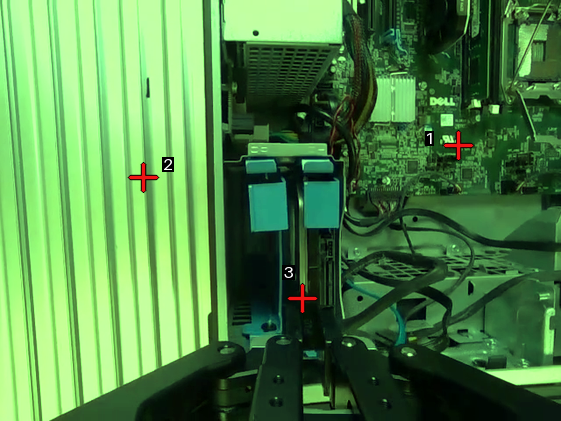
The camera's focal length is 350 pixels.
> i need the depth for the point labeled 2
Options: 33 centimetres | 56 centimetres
33 centimetres
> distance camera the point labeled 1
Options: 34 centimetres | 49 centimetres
34 centimetres
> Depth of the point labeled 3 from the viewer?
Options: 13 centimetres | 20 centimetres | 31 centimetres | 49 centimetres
20 centimetres
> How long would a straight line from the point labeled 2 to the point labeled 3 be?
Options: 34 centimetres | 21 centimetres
21 centimetres
